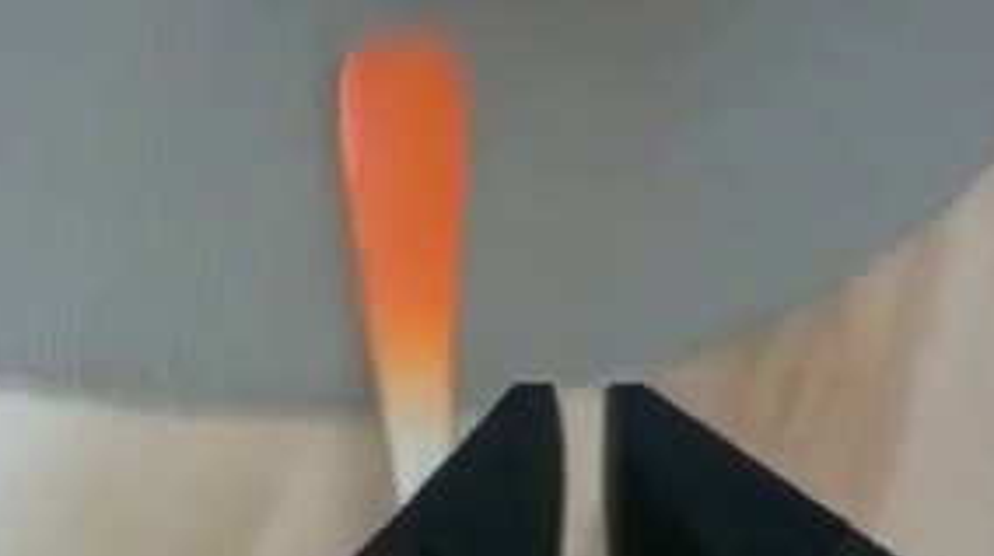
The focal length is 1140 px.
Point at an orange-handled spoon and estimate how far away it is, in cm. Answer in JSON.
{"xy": [400, 99], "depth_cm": 17.7}
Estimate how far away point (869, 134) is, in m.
0.201
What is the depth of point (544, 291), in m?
0.174
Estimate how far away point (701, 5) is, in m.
0.196
